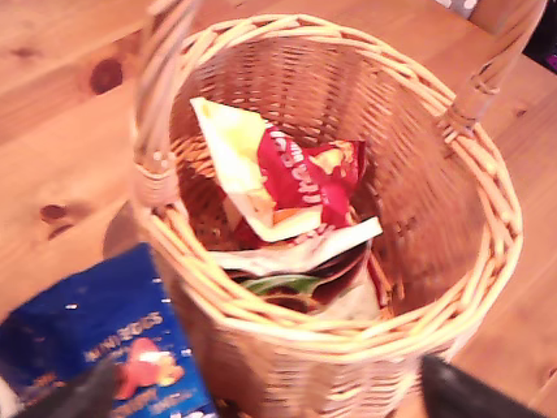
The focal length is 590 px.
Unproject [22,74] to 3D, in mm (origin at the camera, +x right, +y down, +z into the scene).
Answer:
(-203, -106, 466)

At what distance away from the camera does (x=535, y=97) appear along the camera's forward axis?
0.52 metres

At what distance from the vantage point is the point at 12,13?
1.676ft

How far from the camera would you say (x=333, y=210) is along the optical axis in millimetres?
330

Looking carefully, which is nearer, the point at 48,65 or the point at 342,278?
the point at 342,278

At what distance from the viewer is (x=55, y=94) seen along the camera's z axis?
457 millimetres

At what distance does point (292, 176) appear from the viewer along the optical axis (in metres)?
0.34

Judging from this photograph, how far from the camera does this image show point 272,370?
261 millimetres

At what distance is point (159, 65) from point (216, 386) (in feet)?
0.59

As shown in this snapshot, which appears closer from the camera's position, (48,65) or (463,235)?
(463,235)

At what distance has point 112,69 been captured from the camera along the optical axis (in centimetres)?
48.2

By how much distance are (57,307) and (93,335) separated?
23 mm

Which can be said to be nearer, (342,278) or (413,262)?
(342,278)

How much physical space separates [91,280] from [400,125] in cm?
20.6

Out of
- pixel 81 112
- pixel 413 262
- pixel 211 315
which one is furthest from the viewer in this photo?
pixel 81 112

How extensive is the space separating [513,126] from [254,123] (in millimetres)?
249

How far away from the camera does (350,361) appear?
234 mm

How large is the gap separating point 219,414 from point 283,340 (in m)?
0.12

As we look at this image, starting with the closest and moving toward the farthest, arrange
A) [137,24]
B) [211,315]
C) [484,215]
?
[211,315], [484,215], [137,24]

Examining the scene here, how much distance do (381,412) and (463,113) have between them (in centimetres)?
15.7

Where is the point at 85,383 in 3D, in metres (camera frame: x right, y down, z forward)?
(-0.038, 0.035, 0.114)

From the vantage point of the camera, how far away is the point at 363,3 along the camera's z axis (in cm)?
57.5

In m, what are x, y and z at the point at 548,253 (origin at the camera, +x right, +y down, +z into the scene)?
(0.186, 0.031, 0.418)
